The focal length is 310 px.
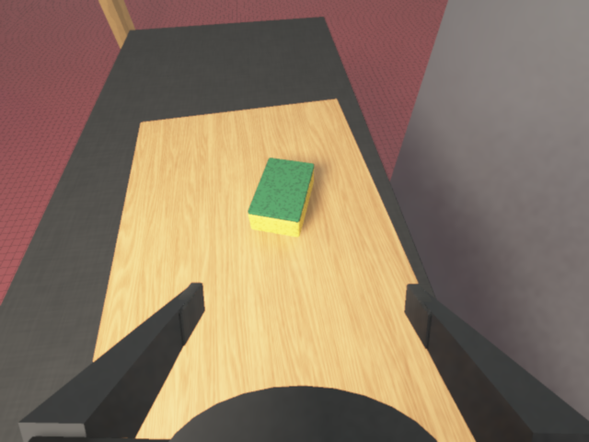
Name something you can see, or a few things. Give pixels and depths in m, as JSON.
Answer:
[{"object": "sponge", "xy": [282, 197], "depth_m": 0.410}]

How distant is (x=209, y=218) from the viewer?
442 mm

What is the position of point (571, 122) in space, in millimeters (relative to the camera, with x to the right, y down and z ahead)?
(479, -170, 540)

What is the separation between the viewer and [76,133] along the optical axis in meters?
1.703

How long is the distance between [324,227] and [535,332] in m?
0.578

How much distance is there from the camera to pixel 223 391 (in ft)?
1.023

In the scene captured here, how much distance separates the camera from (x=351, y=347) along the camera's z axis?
334 mm

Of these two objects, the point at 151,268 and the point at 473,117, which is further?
the point at 473,117

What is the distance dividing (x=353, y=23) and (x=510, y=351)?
8.267ft

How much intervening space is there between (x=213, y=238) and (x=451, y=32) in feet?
2.879

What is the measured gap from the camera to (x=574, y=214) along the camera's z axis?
0.550 m

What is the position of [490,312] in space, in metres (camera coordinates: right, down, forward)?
(0.508, 0.237, 0.805)

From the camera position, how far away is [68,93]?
193.9 centimetres

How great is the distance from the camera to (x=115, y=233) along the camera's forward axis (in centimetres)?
43.1

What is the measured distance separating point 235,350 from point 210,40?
747 mm

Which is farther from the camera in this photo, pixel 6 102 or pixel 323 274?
pixel 6 102

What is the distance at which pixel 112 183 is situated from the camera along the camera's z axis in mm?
487
